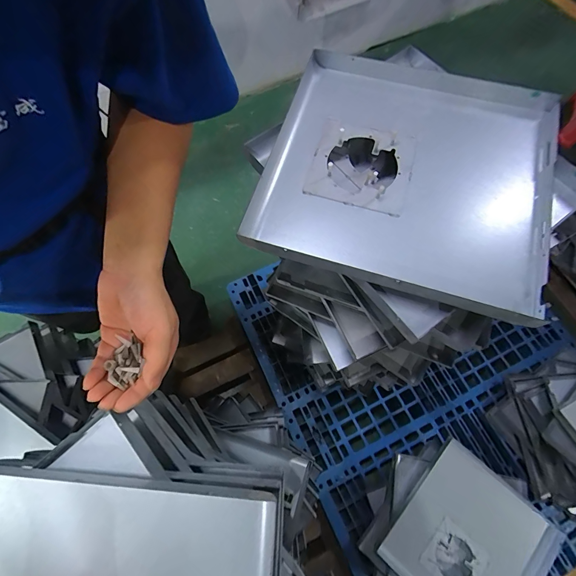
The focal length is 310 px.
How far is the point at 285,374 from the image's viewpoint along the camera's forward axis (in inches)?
41.37

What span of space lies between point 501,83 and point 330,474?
38.10 inches

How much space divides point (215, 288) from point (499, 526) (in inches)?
42.86

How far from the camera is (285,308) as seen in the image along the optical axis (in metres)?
0.70

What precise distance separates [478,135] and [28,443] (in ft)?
2.65

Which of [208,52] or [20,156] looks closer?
[20,156]

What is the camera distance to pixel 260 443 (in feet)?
2.04

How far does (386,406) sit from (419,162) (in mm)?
788

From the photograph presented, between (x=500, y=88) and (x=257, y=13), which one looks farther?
(x=257, y=13)

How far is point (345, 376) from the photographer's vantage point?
1.897 ft

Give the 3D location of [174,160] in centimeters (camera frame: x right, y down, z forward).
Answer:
(-12.1, -13.6, 33.4)

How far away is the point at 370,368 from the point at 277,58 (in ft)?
4.92

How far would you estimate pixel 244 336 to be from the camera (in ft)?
3.59

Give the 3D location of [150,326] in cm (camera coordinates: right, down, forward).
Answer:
(-13.0, 3.7, 29.6)

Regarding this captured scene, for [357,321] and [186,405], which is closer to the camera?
[357,321]

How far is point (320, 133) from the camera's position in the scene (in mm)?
444

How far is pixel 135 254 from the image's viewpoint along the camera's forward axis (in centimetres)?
31.1

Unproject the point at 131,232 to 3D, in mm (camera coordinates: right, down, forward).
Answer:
(-157, -55, 314)

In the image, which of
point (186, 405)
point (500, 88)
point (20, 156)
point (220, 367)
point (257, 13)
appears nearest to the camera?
point (20, 156)

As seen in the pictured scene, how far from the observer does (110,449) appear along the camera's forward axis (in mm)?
356

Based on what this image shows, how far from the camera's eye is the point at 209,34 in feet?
0.82

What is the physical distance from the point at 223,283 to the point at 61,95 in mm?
1017

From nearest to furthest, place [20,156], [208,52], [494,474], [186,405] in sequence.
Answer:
1. [20,156]
2. [208,52]
3. [186,405]
4. [494,474]
